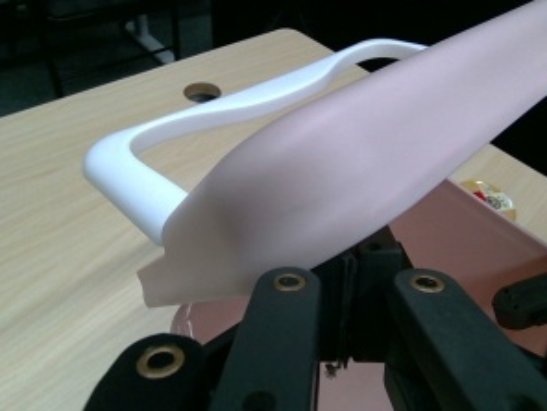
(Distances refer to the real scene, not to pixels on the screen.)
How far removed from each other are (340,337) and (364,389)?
255mm

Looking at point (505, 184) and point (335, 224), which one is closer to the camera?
point (335, 224)

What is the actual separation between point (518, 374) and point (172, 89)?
54.9 centimetres

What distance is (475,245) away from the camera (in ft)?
0.954

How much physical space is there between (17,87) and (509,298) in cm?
174.3

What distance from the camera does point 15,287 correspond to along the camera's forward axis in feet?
1.106

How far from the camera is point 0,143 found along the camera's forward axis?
1.458 feet

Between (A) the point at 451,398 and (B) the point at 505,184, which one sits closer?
(A) the point at 451,398

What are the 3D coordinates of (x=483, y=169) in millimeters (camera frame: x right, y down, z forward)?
(266, -46, 490)

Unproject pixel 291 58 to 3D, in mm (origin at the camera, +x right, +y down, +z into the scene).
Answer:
(29, -233, 631)

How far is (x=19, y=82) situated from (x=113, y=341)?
157.6 cm

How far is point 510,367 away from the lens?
0.166 feet

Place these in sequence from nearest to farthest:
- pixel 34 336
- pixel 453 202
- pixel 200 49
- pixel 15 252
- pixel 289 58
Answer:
pixel 453 202 < pixel 34 336 < pixel 15 252 < pixel 289 58 < pixel 200 49

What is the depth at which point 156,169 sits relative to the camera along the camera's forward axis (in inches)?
17.36

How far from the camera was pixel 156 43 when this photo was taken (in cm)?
179.6

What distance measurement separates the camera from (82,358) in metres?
0.304

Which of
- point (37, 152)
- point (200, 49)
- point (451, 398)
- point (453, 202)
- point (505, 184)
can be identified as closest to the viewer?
point (451, 398)

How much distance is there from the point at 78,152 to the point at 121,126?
6.0cm

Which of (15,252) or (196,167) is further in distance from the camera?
(196,167)

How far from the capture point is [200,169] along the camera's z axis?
44.5 cm

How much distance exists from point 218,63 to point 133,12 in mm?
811

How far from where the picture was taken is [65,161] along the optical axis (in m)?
0.435

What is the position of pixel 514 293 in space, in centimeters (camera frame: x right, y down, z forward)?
(14.3, 5.2, 22.9)
